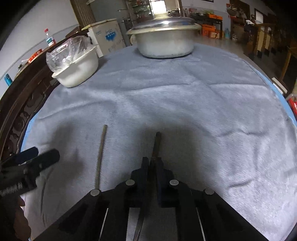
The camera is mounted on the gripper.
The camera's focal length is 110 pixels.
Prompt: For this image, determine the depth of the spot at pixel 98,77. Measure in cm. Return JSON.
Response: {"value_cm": 28.1}

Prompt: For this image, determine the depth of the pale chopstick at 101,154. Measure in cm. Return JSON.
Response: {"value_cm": 14.7}

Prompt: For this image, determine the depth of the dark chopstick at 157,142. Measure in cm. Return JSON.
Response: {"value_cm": 14.1}

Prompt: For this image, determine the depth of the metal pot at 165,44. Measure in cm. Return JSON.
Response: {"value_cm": 22.3}

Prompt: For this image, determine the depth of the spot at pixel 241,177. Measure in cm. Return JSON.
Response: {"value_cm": 9.4}

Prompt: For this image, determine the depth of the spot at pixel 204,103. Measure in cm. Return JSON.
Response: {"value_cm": 16.1}

